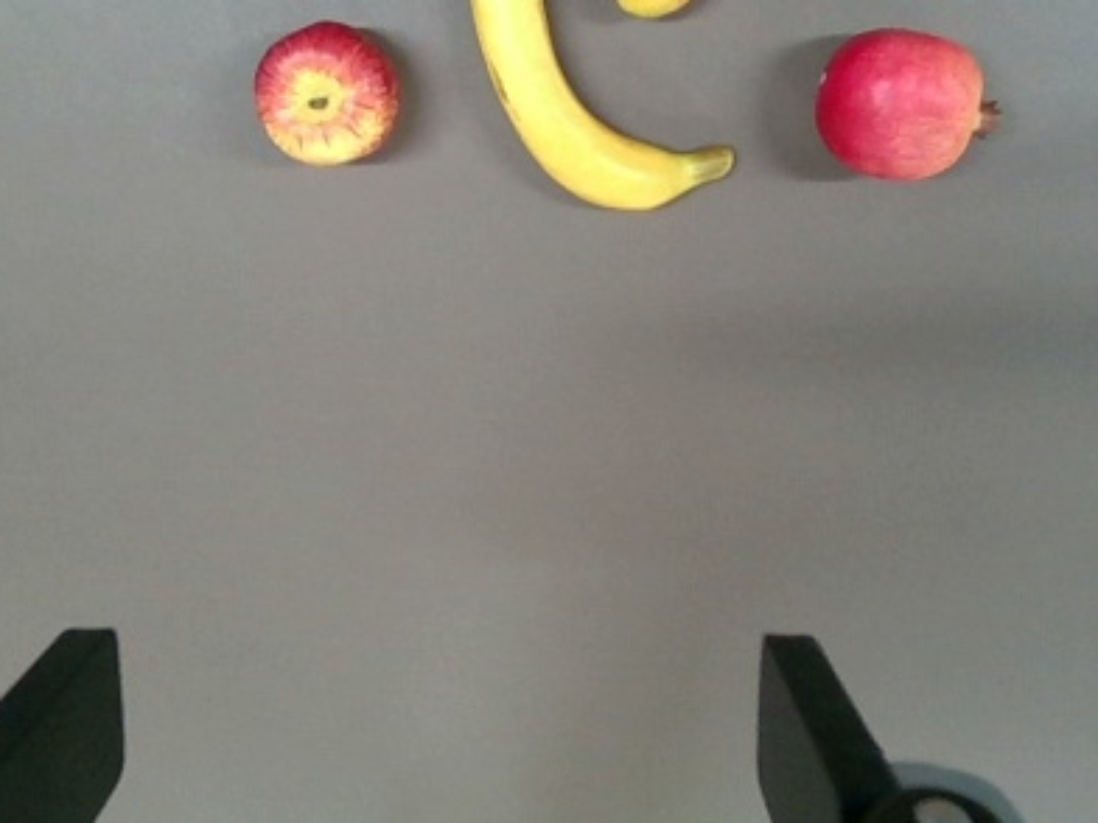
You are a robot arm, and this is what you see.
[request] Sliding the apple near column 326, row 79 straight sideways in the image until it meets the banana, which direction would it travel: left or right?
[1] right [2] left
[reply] 1
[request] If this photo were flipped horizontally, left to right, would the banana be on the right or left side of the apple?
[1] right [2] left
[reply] 2
